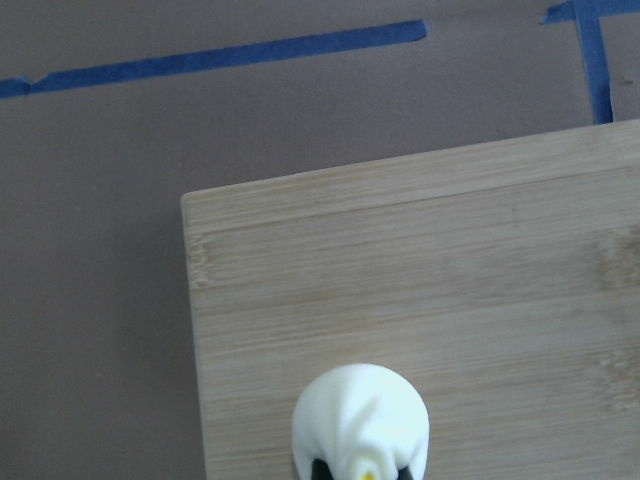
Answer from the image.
Could you check if pixel [215, 425] is closer to the camera than 400 millimetres? (yes/no)
Yes
Find the distance between pixel [614, 158] and the camera. Report lengths in mm.
185 millimetres
Give me the depth of pixel [289, 326]. Report lengths in mm.
187 millimetres
Which of pixel [185, 126] and pixel [517, 186] is at the front, depth-wise?
Pixel [517, 186]
Find the distance between pixel [151, 104] and the camera. Report lengths in mm.
223 millimetres
Range to pixel [623, 262]? Report lengths in mm.
179 millimetres
